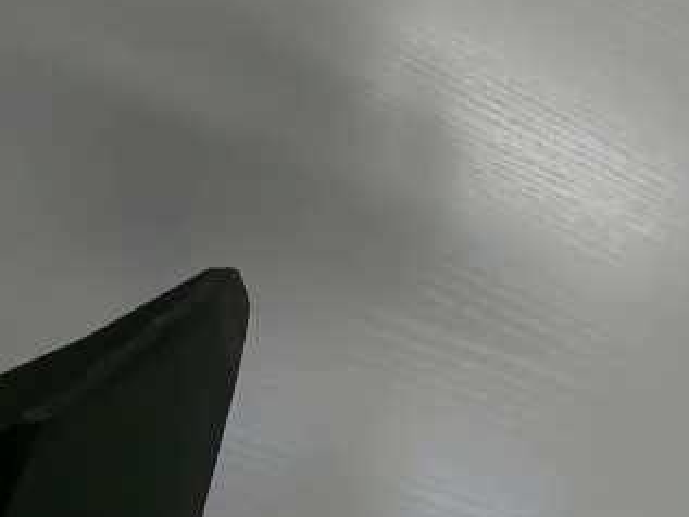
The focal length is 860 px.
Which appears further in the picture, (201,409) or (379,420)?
(379,420)

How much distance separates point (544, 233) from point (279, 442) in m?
0.122

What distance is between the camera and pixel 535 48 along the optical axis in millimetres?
292

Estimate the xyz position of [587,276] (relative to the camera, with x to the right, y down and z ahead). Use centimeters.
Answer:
(9.0, 0.7, 31.0)

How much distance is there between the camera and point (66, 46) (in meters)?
0.292

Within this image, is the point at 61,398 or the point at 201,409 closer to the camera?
the point at 61,398

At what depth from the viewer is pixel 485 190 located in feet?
0.994

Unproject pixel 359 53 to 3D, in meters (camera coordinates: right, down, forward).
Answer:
(0.005, -0.071, 0.292)

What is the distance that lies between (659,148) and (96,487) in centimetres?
25.2

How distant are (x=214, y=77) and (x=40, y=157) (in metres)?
0.063

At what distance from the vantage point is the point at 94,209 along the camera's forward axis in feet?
0.998

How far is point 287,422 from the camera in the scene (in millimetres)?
322

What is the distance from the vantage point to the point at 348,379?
318 mm

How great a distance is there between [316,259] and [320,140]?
0.139 ft

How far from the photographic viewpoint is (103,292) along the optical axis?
1.019 feet

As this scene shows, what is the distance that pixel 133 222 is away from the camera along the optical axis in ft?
1.002

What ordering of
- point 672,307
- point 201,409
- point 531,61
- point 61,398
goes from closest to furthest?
point 61,398 → point 201,409 → point 531,61 → point 672,307

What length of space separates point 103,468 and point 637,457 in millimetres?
269

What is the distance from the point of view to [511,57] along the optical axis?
0.959 ft

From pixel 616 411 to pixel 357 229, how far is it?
0.399 ft

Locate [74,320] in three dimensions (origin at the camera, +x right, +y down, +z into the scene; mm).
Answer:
(-90, 20, 313)

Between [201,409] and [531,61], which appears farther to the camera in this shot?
[531,61]

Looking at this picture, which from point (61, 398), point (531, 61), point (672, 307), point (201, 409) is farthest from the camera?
point (672, 307)
